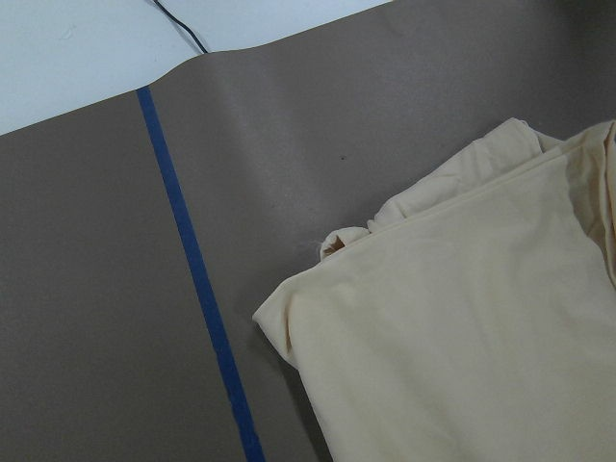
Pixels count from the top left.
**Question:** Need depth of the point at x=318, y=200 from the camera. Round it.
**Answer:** Approximately 31 cm.

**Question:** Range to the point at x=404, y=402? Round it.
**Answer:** Approximately 26 cm.

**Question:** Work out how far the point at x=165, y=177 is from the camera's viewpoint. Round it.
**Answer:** Approximately 32 cm.

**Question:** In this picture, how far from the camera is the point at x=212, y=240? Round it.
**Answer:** Approximately 30 cm.

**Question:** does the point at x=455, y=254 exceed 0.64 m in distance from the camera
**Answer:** No.

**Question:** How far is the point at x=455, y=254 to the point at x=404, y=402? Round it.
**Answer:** Approximately 10 cm.

